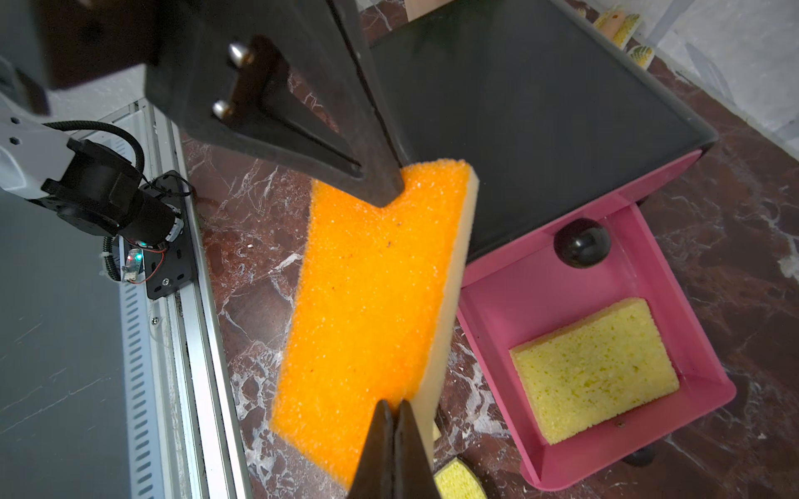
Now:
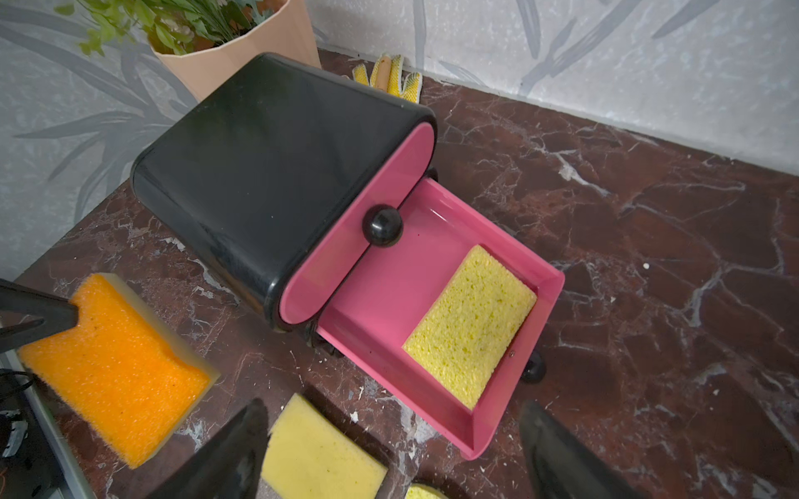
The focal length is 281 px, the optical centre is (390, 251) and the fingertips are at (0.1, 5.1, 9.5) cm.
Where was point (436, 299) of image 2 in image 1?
[566, 327]
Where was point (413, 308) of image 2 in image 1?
[538, 323]
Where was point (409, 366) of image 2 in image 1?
[507, 370]
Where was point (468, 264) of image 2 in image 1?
[622, 314]
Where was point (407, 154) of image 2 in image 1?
[654, 179]
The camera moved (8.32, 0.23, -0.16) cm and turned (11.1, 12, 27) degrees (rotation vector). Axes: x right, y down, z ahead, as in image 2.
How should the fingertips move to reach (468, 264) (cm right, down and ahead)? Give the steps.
Match in image 1: (622, 314)
Lens distortion: small
Without the rotation = (622, 314) rotated by (-11.1, -12, -27) degrees = (556, 270)
Disparity in x = 556 − 468 = 88 px
Pixels from centre = 556 − 390 = 166 px
Depth = (focal length × move right − pixels from centre × move ahead) ÷ disparity = (281 × 8.32 − 166 × (-0.16)) ÷ 88 = (2337.92 − (-26.56)) ÷ 88 = 2364.48 ÷ 88 = 26.9 cm
Right of the camera = (x − centre x) × depth ÷ focal length = (468 − 390) × 26.9 ÷ 281 = 7.5 cm
Down from the camera = (y − centre y) × depth ÷ focal length = (264 − 251) × 26.9 ÷ 281 = 1.2 cm
From the fingertips = (right, down, depth) − fingertips = (7.5, 1.2, 26.9) − (0.1, 5.1, 9.5) = (7.4, -3.9, 17.4) cm
Between the fingers? no
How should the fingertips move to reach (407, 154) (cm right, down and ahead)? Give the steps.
Match in image 1: (654, 179)
Lens distortion: small
Without the rotation = (654, 179) rotated by (-11.1, -12, -27) degrees = (515, 161)
Disparity in x = 515 − 407 = 108 px
Pixels from centre = 515 − 390 = 125 px
Depth = (focal length × move right − pixels from centre × move ahead) ÷ disparity = (281 × 8.32 − 125 × (-0.16)) ÷ 108 = (2337.92 − (-20)) ÷ 108 = 2357.92 ÷ 108 = 21.8 cm
Right of the camera ≈ 1.3 cm
Down from the camera ≈ -7.1 cm
From the fingertips = (right, down, depth) − fingertips = (1.3, -7.1, 21.8) − (0.1, 5.1, 9.5) = (1.2, -12.2, 12.3) cm
Between the fingers? no
